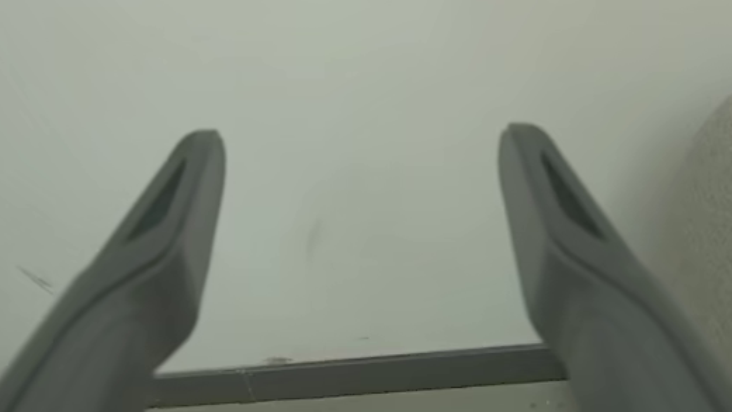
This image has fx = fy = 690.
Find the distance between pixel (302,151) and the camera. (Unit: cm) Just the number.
52.6
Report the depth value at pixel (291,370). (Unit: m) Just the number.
0.677
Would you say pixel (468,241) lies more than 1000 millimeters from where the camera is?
no
